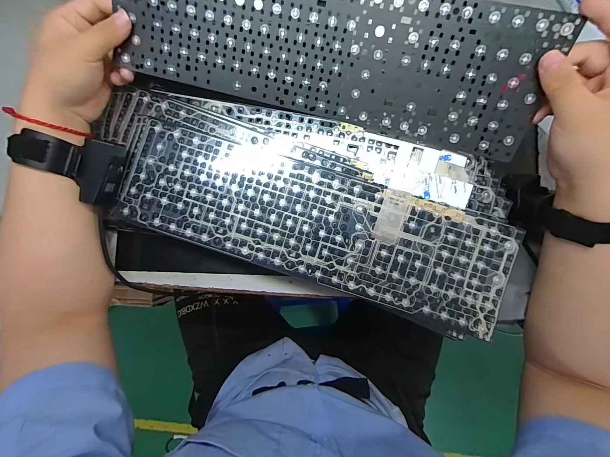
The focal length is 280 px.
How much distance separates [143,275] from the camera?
35.2cm

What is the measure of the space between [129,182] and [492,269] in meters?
0.41

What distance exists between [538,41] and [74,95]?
437 millimetres

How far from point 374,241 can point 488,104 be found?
6.70 inches

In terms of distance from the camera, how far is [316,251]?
30.3 cm

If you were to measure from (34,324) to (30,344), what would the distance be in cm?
2.0

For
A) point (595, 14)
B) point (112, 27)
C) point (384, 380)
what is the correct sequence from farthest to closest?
1. point (384, 380)
2. point (112, 27)
3. point (595, 14)

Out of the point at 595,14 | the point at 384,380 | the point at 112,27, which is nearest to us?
the point at 595,14

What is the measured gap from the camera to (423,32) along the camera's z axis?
0.26m

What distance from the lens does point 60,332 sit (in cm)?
29.5

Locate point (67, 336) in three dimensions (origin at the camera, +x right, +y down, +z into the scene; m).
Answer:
(-0.256, 0.117, 0.299)

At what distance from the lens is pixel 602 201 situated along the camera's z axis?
9.47 inches

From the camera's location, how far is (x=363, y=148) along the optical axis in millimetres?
303

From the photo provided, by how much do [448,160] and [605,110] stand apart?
116 mm

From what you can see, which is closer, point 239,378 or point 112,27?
point 112,27

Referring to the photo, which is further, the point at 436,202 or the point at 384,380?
the point at 384,380

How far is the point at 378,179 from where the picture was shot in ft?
0.98

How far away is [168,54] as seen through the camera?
0.29 m

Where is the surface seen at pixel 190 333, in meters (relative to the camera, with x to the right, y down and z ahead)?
(-0.247, 0.227, 0.598)

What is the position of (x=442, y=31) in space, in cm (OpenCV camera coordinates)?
(12.6, -18.1, 25.4)

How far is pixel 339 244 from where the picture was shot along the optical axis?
0.993 ft

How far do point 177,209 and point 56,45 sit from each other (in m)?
0.19
